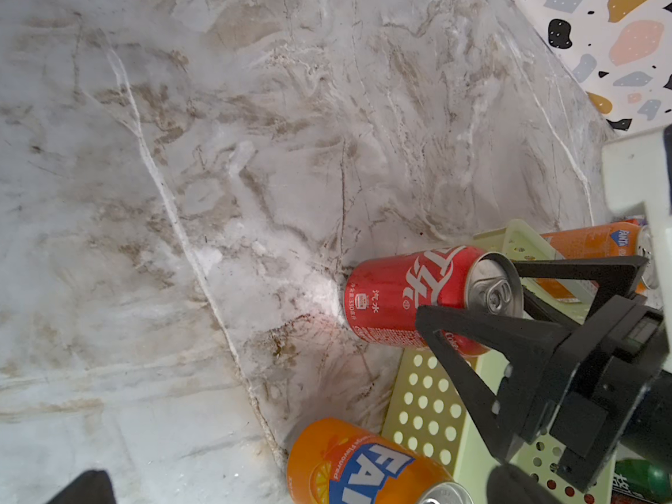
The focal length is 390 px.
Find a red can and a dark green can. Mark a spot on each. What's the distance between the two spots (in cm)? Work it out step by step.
Red can: at (453, 277), depth: about 22.7 cm
Dark green can: at (641, 479), depth: about 35.0 cm
Difference across the image: about 27.9 cm
Depth difference = 35.0 - 22.7 = 12.3 cm
Distance = sqrt(difference across the image^2 + depth difference^2) = sqrt(27.9^2 + 12.3^2) = 30.5 cm
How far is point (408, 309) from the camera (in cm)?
25.1
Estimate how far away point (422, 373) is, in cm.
30.9
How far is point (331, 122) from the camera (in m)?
0.32
